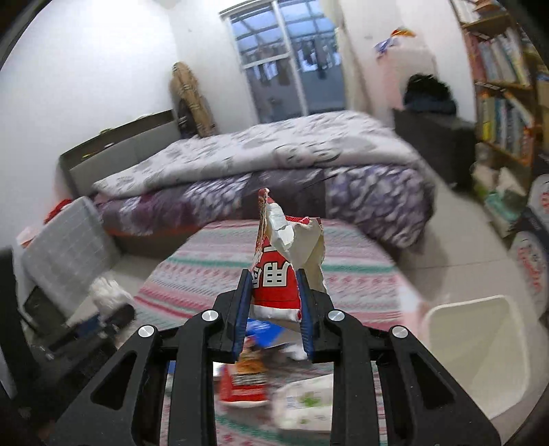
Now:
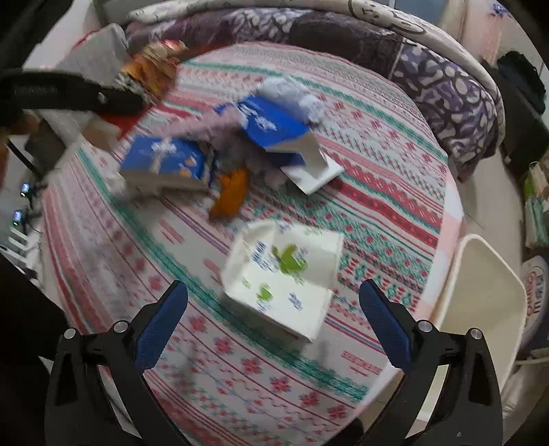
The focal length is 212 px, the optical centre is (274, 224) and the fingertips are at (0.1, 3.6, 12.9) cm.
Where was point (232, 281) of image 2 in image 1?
[282, 421]
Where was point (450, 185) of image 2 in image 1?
[401, 288]
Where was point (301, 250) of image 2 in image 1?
[315, 392]
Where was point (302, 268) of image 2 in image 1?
[319, 401]
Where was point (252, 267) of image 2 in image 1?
[291, 410]
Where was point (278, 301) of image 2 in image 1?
[312, 421]
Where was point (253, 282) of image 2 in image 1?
[295, 418]
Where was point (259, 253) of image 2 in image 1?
[291, 402]
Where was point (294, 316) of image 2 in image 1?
[324, 424]
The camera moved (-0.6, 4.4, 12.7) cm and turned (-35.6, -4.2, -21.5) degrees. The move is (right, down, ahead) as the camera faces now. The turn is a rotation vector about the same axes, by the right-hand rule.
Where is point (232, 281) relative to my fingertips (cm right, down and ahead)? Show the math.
In image 1: (282, 421)
Lens distortion: too large to triangulate
Depth by eye ≈ 14.1 cm
Right of the camera ≈ -3.0 cm
Down from the camera ≈ 3.9 cm
From the fingertips = (right, down, depth) - fingertips = (-3.0, 3.9, 14.1) - (0.1, 3.6, 12.9) = (-3.1, 0.3, 1.2) cm
Is that point where the fingertips would close? maybe
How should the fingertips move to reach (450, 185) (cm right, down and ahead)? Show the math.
In image 1: (401, 288)
Lens distortion: too large to triangulate
Depth by eye ≈ 21.0 cm
Right of the camera ≈ 23.8 cm
Down from the camera ≈ -5.2 cm
From the fingertips = (right, down, depth) - fingertips = (23.8, -5.2, 21.0) - (0.1, 3.6, 12.9) = (23.7, -8.8, 8.1) cm
Is that point where the fingertips would close? no
